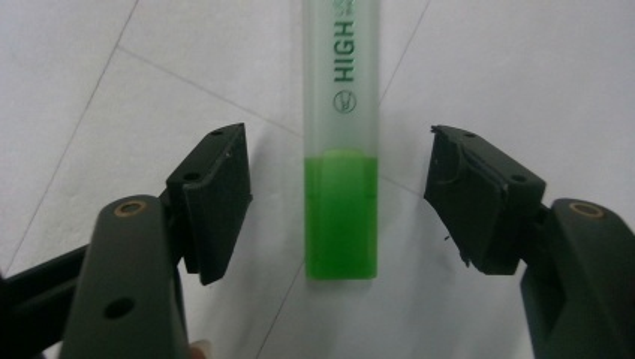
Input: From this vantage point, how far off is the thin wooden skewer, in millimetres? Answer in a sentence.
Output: I can't answer that: there isn't a thin wooden skewer in the photo.
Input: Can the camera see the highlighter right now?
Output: yes
